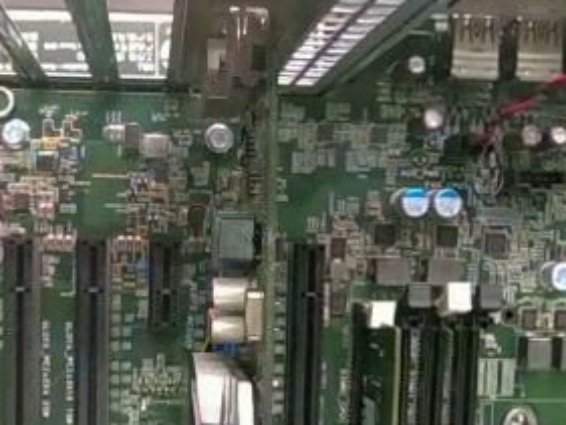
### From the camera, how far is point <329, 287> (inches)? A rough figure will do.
Approximately 9 inches

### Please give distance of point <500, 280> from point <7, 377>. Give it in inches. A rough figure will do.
Approximately 6 inches

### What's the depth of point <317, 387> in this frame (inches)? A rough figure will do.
Approximately 9 inches

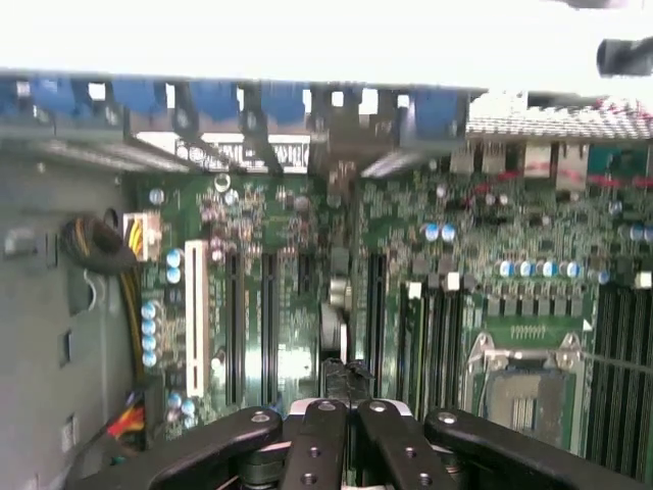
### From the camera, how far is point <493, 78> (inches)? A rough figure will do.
Approximately 3 inches

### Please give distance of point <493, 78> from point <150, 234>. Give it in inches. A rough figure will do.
Approximately 7 inches

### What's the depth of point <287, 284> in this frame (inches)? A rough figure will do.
Approximately 9 inches

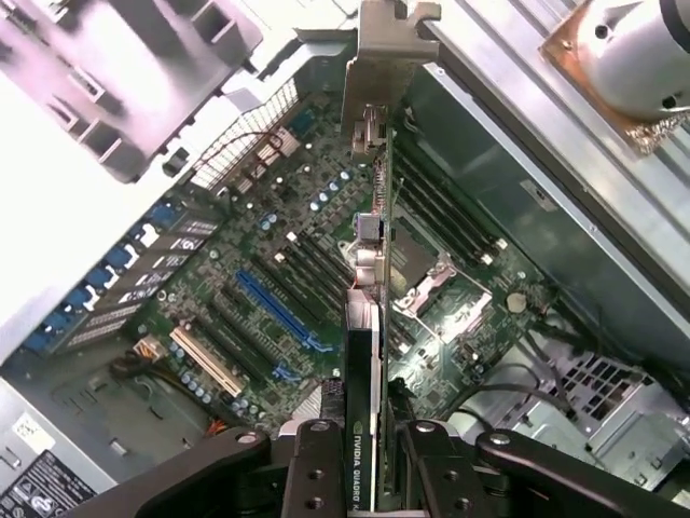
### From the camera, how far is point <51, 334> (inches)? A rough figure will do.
Approximately 12 inches

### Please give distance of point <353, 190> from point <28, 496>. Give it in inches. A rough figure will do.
Approximately 13 inches

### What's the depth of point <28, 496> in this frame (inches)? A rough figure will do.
Approximately 10 inches

